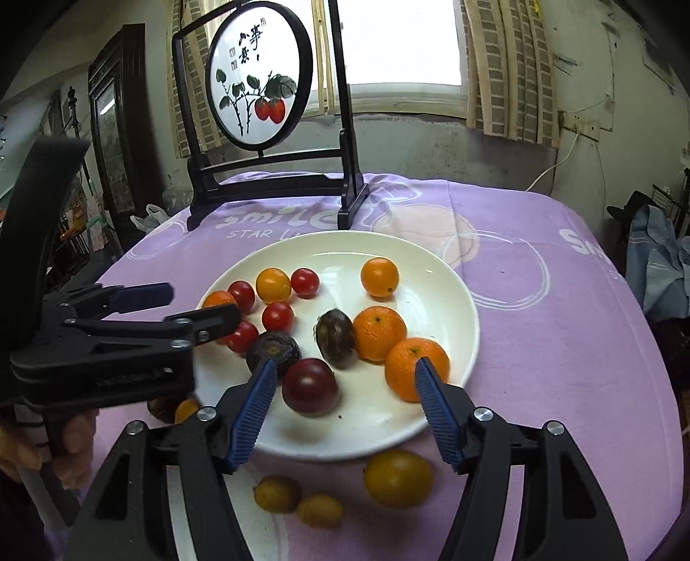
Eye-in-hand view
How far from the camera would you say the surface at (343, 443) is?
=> 14.6 centimetres
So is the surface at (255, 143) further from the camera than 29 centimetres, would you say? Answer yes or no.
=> yes
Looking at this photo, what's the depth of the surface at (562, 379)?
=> 16.2 centimetres
